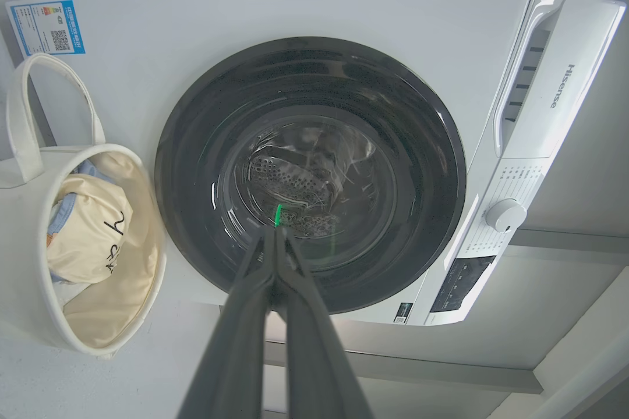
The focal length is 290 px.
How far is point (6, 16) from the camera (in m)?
0.386
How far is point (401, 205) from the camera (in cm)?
48.8
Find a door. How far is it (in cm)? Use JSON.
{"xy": [313, 175], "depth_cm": 51.3}
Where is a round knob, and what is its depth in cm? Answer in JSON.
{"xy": [505, 216], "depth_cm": 46.2}
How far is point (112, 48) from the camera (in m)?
0.394
